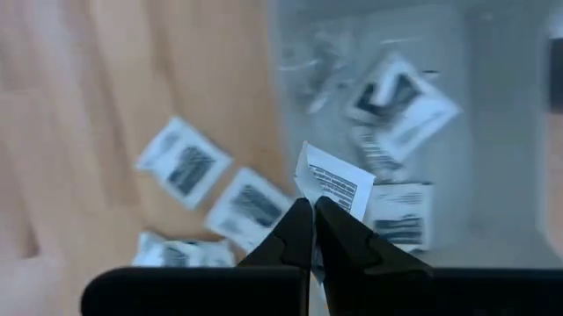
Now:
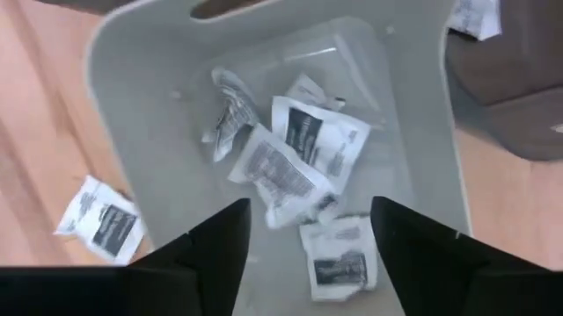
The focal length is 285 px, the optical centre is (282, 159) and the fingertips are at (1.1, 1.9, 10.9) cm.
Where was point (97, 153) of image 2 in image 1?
[189, 95]
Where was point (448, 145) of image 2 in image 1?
[535, 119]
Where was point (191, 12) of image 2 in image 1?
out of view
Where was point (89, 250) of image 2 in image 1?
[161, 187]
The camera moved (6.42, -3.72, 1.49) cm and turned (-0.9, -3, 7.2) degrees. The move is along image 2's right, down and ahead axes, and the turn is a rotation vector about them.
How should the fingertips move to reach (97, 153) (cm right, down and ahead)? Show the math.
In image 1: (189, 95)
Lens distortion: small
With the camera's turn undone = (189, 95) rotated by (0.9, 3, -7.2) degrees = (198, 102)
Disparity in x = 198 − 97 = 101 px
Pixels from centre = 198 − 282 = -84 px
Depth = (focal length × move right − pixels from centre × move ahead) ÷ disparity = (285 × 6.42 − (-84) × 1.49) ÷ 101 = (1829.7 − (-125.16)) ÷ 101 = 1954.86 ÷ 101 = 19.4 cm
Right of the camera ≈ -12.8 cm
Down from the camera ≈ -0.4 cm
From the fingertips = (right, down, depth) − fingertips = (-12.8, -0.4, 19.4) − (1.1, 1.9, 10.9) = (-13.9, -2.3, 8.5) cm
Between the fingers? no
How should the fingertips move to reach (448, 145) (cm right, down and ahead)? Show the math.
In image 1: (535, 119)
Lens distortion: small
With the camera's turn undone = (535, 119) rotated by (0.9, 3, -7.2) degrees = (556, 78)
Disparity in x = 556 − 448 = 108 px
Pixels from centre = 556 − 282 = 274 px
Depth = (focal length × move right − pixels from centre × move ahead) ÷ disparity = (285 × 6.42 − 274 × 1.49) ÷ 108 = (1829.7 − 408.26) ÷ 108 = 1421.44 ÷ 108 = 13.2 cm
Right of the camera = (x − centre x) × depth ÷ focal length = (448 − 282) × 13.2 ÷ 285 = 7.7 cm
Down from the camera = (y − centre y) × depth ÷ focal length = (145 − 159) × 13.2 ÷ 285 = -0.6 cm
From the fingertips = (right, down, depth) − fingertips = (7.7, -0.6, 13.2) − (1.1, 1.9, 10.9) = (6.6, -2.5, 2.3) cm
Between the fingers? no
